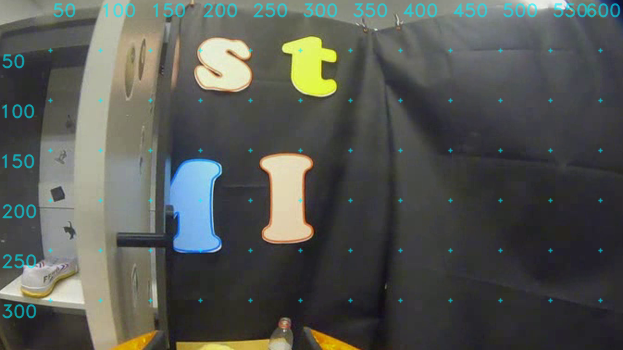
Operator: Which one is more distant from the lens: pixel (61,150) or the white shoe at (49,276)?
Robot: pixel (61,150)
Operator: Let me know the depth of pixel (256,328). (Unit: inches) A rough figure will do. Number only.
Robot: 19
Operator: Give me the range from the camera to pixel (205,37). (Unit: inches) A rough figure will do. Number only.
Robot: 18
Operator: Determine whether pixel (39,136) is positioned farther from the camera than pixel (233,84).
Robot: No.
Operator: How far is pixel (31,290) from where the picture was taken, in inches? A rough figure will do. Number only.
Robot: 6
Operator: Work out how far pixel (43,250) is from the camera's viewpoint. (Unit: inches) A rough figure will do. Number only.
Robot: 10
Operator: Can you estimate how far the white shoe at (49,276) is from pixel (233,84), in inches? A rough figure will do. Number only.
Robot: 17
